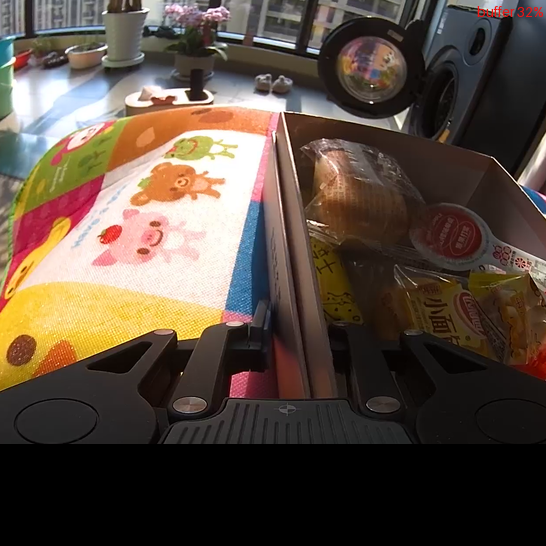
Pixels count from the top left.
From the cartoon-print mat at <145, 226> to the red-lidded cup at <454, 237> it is 0.21 meters.
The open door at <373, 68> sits 1.37 meters from the camera.
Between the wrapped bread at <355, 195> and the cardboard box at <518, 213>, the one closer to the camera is the wrapped bread.
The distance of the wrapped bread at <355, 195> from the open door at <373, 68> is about 1.46 meters.
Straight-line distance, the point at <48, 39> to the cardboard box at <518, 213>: 3.32 meters.
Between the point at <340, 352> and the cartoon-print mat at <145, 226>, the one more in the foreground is the point at <340, 352>.
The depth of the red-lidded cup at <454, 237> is 0.19 meters.
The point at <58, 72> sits 1.90 meters from the camera.
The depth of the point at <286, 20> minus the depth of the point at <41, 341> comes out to 1.91 meters.
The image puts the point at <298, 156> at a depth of 0.20 meters.
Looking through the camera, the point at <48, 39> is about 2.07 meters away.
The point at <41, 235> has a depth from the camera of 0.36 meters.
